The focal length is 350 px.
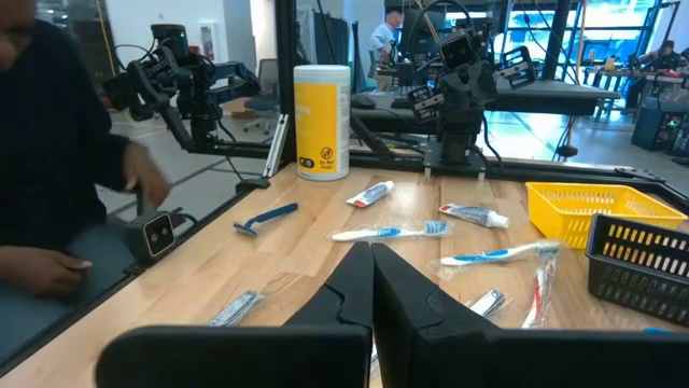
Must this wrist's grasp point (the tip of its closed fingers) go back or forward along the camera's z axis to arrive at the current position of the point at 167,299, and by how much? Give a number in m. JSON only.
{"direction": "forward", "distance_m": 0.251}

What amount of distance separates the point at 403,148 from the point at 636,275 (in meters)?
0.608

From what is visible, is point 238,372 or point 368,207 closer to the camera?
point 238,372

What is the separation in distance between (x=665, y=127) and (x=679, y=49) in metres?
0.841

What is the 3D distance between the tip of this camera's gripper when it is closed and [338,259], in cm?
33.0

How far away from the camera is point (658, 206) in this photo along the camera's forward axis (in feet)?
1.503

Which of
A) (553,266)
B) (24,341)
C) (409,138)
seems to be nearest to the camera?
(24,341)

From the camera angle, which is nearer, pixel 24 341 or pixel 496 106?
pixel 24 341

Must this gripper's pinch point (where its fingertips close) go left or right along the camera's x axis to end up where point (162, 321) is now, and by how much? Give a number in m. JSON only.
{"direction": "left", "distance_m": 0.181}

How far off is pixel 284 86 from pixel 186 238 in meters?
0.397

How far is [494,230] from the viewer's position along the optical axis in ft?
1.659

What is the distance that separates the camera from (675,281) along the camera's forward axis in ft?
1.028

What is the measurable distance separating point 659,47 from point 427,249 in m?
5.078

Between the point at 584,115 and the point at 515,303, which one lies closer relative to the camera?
the point at 515,303

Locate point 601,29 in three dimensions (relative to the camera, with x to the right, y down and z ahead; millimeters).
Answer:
(3026, -1938, 4026)

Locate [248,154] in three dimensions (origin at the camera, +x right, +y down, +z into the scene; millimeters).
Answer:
(-222, -99, 832)

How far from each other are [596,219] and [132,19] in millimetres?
4958

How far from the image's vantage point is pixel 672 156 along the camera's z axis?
361.0cm

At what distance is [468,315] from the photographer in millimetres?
64

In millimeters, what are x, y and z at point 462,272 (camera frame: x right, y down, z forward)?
(142, 89, 409)

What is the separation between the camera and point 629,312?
348 millimetres

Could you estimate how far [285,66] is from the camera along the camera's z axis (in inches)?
28.33

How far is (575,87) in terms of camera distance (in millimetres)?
1026

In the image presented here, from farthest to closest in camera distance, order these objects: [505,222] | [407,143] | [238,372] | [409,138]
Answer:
[409,138]
[407,143]
[505,222]
[238,372]

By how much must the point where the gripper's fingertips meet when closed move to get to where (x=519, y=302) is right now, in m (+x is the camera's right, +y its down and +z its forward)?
(0.175, 0.092, 0.252)

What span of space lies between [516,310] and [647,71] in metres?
4.923

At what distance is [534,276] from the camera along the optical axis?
40.3 centimetres
